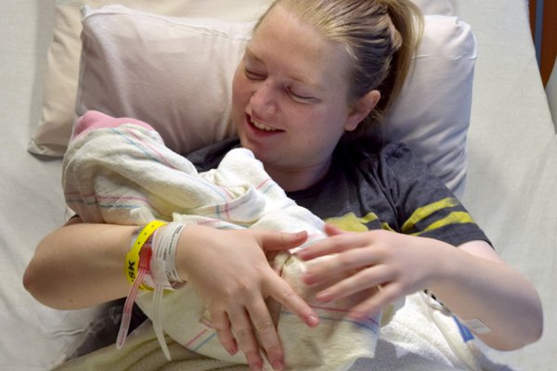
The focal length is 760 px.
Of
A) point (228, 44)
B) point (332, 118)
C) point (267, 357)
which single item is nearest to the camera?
point (267, 357)

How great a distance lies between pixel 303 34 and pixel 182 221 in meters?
0.41

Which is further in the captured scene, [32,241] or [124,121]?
[32,241]

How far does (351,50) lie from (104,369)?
0.67 metres

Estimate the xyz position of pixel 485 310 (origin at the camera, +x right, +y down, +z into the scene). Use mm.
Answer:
(305, 184, 1113)

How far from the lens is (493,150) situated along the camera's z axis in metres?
1.84

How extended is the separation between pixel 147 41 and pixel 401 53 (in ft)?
1.67

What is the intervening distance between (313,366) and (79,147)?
1.51 feet

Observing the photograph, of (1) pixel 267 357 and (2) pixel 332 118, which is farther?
(2) pixel 332 118

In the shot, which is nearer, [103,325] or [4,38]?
[103,325]

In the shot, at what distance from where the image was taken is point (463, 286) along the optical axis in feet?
3.52

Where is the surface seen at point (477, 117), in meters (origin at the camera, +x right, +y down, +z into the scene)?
(0.50, -0.17, 1.88)

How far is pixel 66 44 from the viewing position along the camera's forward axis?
1.73 metres

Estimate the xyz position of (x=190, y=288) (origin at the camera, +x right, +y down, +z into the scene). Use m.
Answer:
(-0.12, 0.14, 1.04)

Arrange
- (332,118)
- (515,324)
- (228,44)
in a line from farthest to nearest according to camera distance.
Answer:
1. (228,44)
2. (332,118)
3. (515,324)

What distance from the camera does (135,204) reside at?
1.07m

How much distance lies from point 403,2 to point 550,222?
2.03ft

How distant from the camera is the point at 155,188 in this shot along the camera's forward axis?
1.06 metres

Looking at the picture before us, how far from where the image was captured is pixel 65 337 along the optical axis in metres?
1.38

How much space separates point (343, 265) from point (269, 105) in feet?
1.37

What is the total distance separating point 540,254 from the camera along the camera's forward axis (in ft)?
5.39

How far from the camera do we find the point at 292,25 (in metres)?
1.29

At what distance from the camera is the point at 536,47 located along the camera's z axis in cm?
232
